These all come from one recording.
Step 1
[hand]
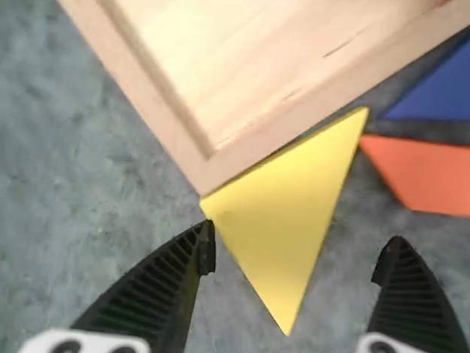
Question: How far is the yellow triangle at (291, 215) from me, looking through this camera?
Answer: Looks like 0.132 m.

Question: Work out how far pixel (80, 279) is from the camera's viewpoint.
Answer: About 0.147 m.

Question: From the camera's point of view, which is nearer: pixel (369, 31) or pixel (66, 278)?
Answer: Pixel (369, 31), I think.

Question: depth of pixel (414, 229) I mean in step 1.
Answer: I'd estimate 0.140 m.

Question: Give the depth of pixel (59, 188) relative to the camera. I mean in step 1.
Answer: I'd estimate 0.137 m.

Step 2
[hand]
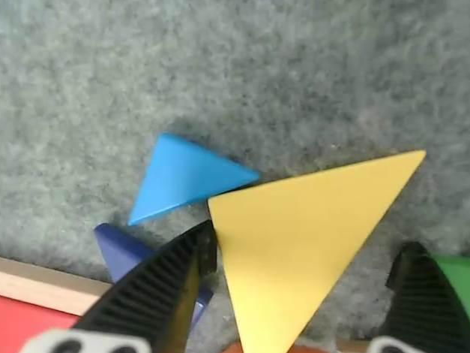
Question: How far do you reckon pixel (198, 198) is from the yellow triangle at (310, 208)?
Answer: About 0.036 m.

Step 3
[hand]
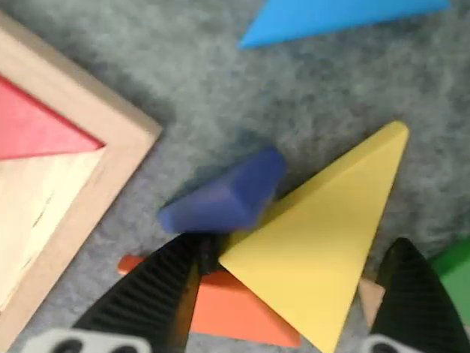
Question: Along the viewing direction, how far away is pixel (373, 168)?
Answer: Close to 0.090 m.

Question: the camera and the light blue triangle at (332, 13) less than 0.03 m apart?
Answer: nope

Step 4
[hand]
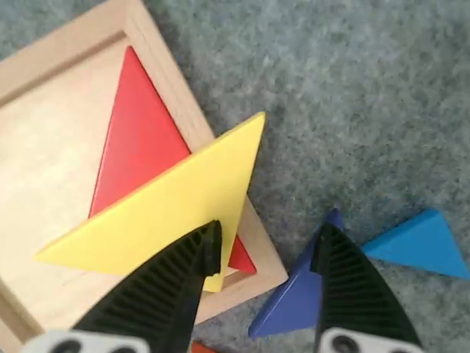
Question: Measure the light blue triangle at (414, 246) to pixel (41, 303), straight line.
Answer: Close to 0.158 m.

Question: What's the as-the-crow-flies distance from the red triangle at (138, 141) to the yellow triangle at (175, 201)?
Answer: About 0.025 m apart.

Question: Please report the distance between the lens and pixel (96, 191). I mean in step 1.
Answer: Maybe 0.138 m.

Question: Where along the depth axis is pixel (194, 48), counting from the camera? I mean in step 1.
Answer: Its depth is about 0.122 m.

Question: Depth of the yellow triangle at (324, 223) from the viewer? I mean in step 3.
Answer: Its depth is about 0.096 m.

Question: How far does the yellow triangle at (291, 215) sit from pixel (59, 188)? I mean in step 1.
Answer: Roughly 0.093 m.

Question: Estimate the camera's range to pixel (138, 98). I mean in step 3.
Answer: Estimated at 0.100 m.

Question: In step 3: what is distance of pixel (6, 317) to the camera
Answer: I'd say 0.134 m.

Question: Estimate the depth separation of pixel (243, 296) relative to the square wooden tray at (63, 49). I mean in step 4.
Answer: Around 0.025 m, I think.

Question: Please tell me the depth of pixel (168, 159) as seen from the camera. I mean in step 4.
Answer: About 0.123 m from the camera.

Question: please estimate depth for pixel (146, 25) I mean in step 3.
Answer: Somewhere near 0.092 m.

